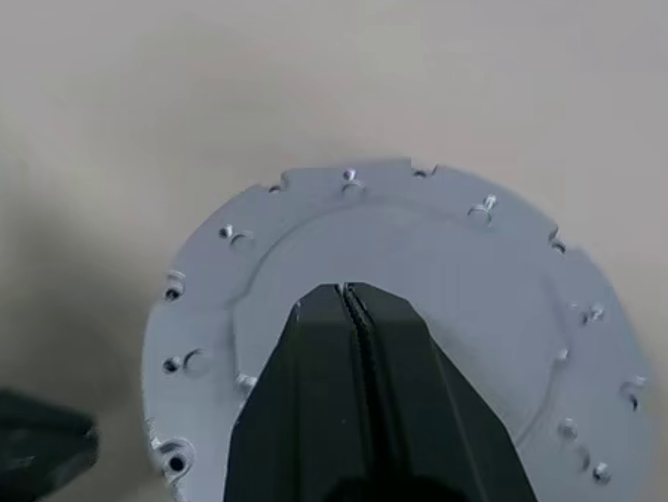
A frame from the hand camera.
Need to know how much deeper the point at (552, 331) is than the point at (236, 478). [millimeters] Approximately 51 mm.
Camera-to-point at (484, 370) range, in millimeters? Maybe 102 mm.
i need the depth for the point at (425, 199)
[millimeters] Close to 123 mm.
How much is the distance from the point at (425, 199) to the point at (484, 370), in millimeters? 38 mm
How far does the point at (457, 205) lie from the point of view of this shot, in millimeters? 123 mm.
